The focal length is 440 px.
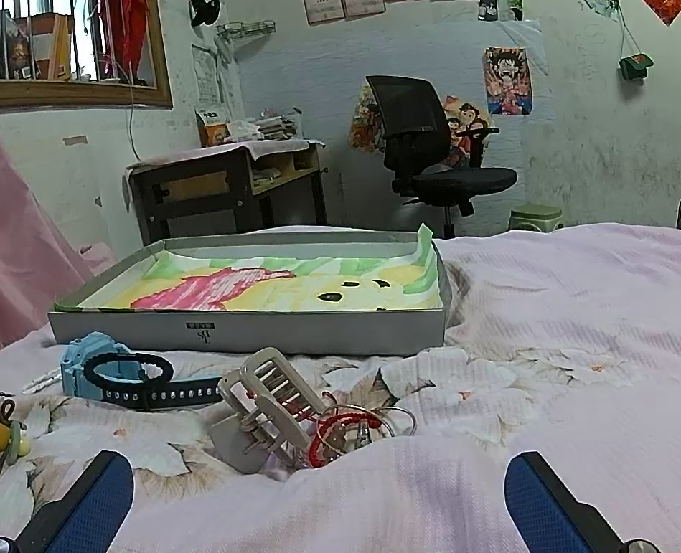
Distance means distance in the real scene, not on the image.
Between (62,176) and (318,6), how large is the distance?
173.8 centimetres

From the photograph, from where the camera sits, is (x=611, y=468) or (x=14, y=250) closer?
(x=611, y=468)

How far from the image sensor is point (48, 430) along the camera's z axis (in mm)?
204

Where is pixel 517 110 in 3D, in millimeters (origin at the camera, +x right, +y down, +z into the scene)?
(932, -890, 2081)

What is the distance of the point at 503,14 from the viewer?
1.928 metres

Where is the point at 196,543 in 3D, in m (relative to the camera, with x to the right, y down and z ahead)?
(-0.053, 0.099, 0.136)

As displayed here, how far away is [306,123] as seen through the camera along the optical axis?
2.263 meters

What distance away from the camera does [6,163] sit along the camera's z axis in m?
0.613

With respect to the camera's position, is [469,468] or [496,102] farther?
[496,102]

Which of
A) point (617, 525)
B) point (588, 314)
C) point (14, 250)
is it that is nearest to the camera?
point (617, 525)

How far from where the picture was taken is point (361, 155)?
2.281 m

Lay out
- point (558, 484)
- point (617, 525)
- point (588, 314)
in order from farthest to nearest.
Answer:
point (588, 314) → point (617, 525) → point (558, 484)

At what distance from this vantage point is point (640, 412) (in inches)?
8.37

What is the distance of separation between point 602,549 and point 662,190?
8.990ft

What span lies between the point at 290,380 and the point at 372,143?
2164 mm

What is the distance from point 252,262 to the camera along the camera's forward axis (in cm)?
54.1

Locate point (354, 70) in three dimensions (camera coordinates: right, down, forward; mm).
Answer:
(83, -1090, 2149)

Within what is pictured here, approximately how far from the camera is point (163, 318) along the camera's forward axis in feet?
1.052

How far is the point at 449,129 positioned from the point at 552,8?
971 mm

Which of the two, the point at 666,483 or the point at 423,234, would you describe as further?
the point at 423,234

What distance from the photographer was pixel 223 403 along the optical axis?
26.0 centimetres

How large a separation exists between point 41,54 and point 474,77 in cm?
194.7

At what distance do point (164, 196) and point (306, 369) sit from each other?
1135mm
